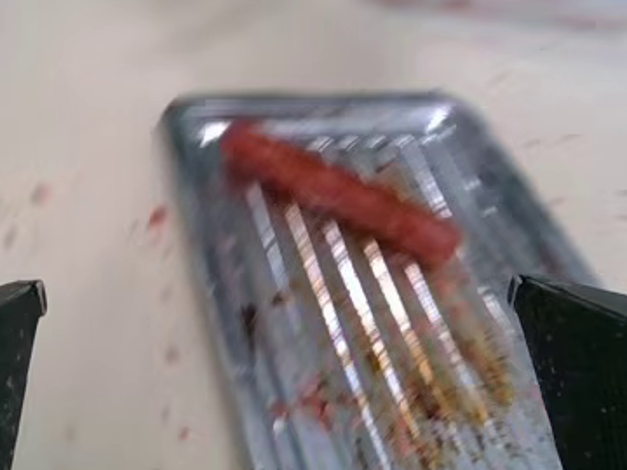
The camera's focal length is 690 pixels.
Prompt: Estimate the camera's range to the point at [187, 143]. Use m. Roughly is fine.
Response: 0.26

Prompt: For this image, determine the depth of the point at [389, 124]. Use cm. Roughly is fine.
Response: 30

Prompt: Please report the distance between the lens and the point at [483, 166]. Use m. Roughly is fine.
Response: 0.30

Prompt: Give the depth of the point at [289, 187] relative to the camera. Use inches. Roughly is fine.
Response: 10

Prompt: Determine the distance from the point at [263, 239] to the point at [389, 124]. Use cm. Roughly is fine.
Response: 9

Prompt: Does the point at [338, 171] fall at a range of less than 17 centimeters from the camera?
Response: No.

